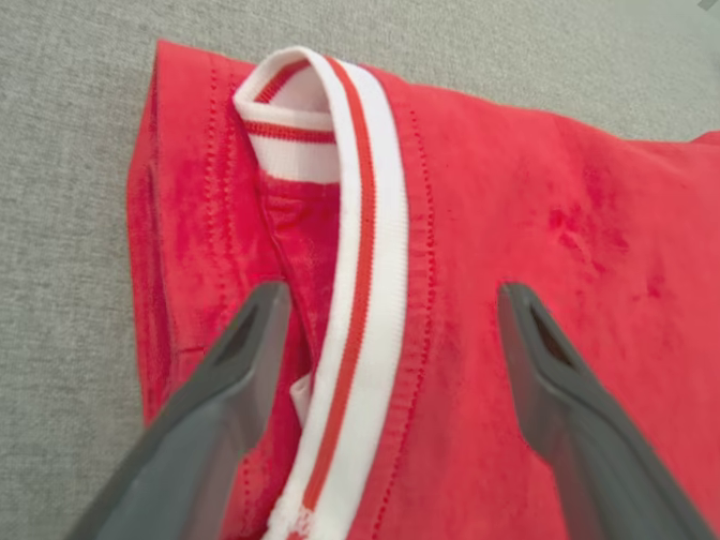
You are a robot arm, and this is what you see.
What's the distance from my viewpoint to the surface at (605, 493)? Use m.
The camera is 0.062 m from the surface at (605, 493).
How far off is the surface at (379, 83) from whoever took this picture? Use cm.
Approximately 12.0 cm.
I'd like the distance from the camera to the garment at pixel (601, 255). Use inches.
It's about 5.0 in away.
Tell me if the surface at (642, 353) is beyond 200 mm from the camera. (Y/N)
N
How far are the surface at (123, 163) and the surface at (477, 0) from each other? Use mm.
My estimate is 171 mm.
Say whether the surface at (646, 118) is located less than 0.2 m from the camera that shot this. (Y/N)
N
